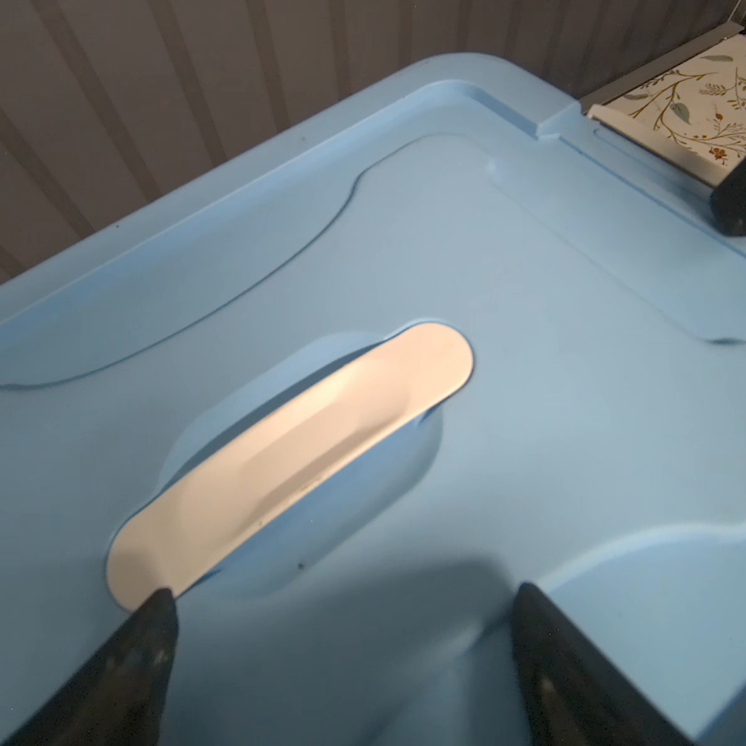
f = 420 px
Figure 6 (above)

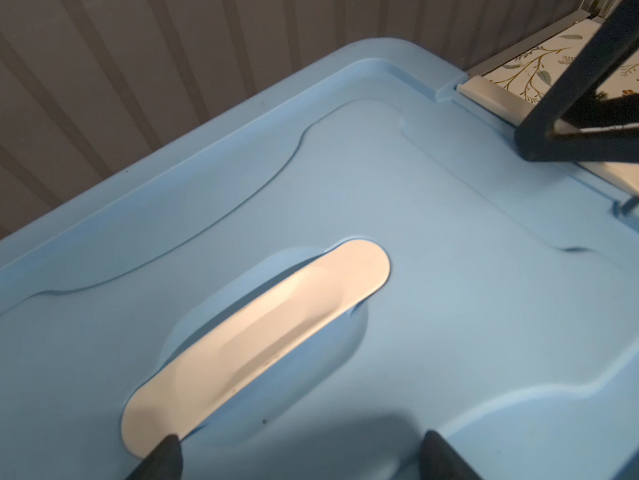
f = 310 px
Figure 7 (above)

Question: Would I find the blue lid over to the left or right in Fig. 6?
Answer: right

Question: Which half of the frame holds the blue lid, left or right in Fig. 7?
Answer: right

